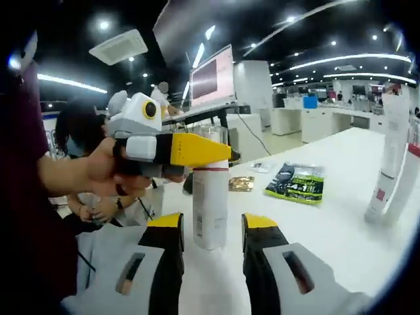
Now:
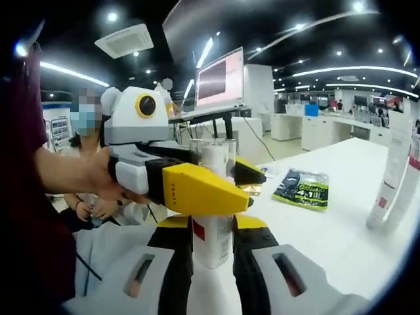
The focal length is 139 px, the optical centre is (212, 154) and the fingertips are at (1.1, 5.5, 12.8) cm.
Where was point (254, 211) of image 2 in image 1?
[248, 208]
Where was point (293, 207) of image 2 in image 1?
[286, 202]
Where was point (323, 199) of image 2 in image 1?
[317, 192]
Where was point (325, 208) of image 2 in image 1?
[320, 202]
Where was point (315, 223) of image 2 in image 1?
[311, 217]
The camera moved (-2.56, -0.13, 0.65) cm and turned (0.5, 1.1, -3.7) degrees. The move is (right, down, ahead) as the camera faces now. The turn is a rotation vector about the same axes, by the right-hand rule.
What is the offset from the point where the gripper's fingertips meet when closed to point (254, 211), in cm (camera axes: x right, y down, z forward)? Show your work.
Same point in image 1: (248, 208)
Lens distortion: too large to triangulate
Estimated depth ≈ 22.4 cm
Right of the camera ≈ 7.5 cm
Down from the camera ≈ 10.2 cm
From the fingertips = (right, down, depth) − fingertips = (7.5, 10.2, 22.4) − (1.1, 5.5, 12.8) = (6.4, 4.7, 9.6) cm
Between the fingers? no
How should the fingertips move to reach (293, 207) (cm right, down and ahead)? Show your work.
Same point in image 1: (286, 202)
Lens distortion: too large to triangulate
Estimated depth ≈ 21.0 cm
Right of the camera ≈ 14.8 cm
Down from the camera ≈ 9.8 cm
From the fingertips = (right, down, depth) − fingertips = (14.8, 9.8, 21.0) − (1.1, 5.5, 12.8) = (13.7, 4.3, 8.2) cm
Between the fingers? no
